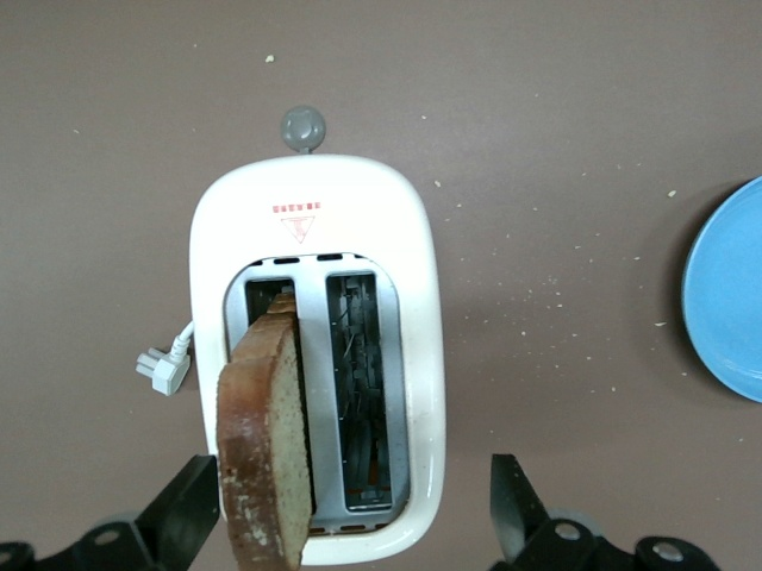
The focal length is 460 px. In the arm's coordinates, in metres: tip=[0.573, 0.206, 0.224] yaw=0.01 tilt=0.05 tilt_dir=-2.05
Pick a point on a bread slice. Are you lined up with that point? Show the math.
Bread slice: at (260, 416)
Going straight down, the gripper lands at: (370, 380)
Error right in the image ≈ -0.036 m
Error up in the image ≈ 0.016 m (measured in the arm's xy plane; from this camera angle, the point appears below the landing spot)
Image right, in the arm's axes = (cos(yaw), sin(yaw)) = (cos(0.01), sin(0.01)) = (1.000, 0.010)
Image up, in the arm's axes = (-sin(yaw), cos(yaw)) = (-0.010, 1.000)
Move = error right × image right + error up × image up = -0.036 × (1.000, 0.010) + 0.016 × (-0.010, 1.000) = (-0.036, 0.016) m
Goal = tip + move = (0.573, 0.206) + (-0.036, 0.016) = (0.537, 0.222) m
Length of the move = √((-0.036)² + 0.016²) = 0.039 m
Lined up (within 0.02 m)? 0.039 ≥ 0.02, so no
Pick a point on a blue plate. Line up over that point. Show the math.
Blue plate: at (723, 270)
Going straight down, the gripper lands at: (370, 380)
Error right in the image ≈ 0.288 m
Error up in the image ≈ 0.043 m
Image right, in the arm's axes = (cos(yaw), sin(yaw)) = (cos(0.01), sin(0.01)) = (1.000, 0.010)
Image up, in the arm's axes = (-sin(yaw), cos(yaw)) = (-0.010, 1.000)
Move = error right × image right + error up × image up = 0.288 × (1.000, 0.010) + 0.043 × (-0.010, 1.000) = (0.288, 0.046) m
Goal = tip + move = (0.573, 0.206) + (0.288, 0.046) = (0.861, 0.252) m
Length of the move = √(0.288² + 0.046²) = 0.292 m
Lined up before the move (within 0.02 m)? 0.292 ≥ 0.02, so no
